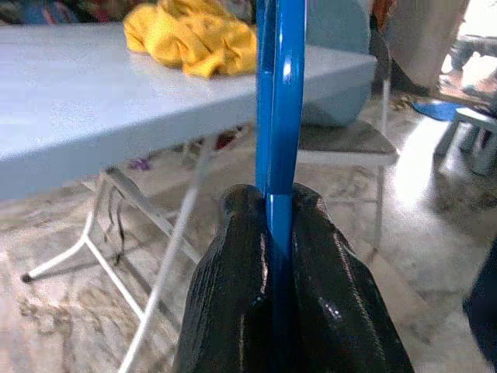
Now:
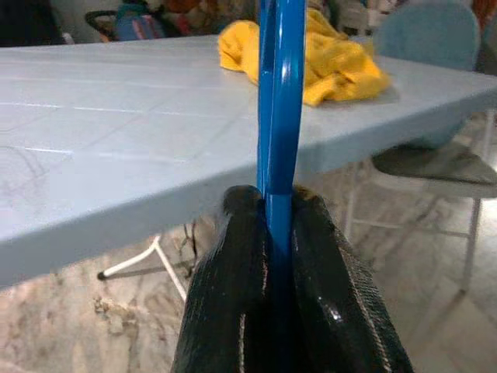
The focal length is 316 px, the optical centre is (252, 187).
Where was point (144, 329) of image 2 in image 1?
[79, 324]
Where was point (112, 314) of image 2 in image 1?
[41, 314]
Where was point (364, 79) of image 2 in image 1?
[250, 53]
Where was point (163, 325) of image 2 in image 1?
[99, 317]
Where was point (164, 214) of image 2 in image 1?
[58, 166]
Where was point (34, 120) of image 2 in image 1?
out of view
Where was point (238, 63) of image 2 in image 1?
[143, 43]
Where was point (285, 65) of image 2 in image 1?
moved
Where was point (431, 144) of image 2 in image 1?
[340, 122]
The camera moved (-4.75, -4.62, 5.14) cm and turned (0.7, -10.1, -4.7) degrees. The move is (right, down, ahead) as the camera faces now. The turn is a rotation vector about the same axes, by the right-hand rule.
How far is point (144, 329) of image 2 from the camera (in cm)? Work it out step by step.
Same point in image 1: (79, 324)
Lens distortion: small
Without the rotation = (79, 324) rotated by (-0.7, 10.1, 4.7) degrees = (135, 306)
Disparity in y = 306 - 329 = -23 px
Pixels from centre = 306 - 187 = 119 px
Depth = (focal length · move down - pixels from centre · move ahead) / disparity = (316 · (-4.62) - 119 · 5.14) / (-23) = (-1459.92 - 611.66) / (-23) = -2071.58 / (-23) = 90.1 cm
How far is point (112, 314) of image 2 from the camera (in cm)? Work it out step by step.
Same point in image 1: (41, 314)
Lens distortion: small
Without the rotation = (41, 314) rotated by (-0.7, 10.1, 4.7) degrees = (104, 292)
Disparity in y = 292 - 314 = -22 px
Pixels from centre = 292 - 187 = 105 px
Depth = (focal length · move down - pixels from centre · move ahead) / disparity = (316 · (-4.62) - 105 · 5.14) / (-22) = (-1459.92 - 539.7) / (-22) = -1999.62 / (-22) = 90.9 cm
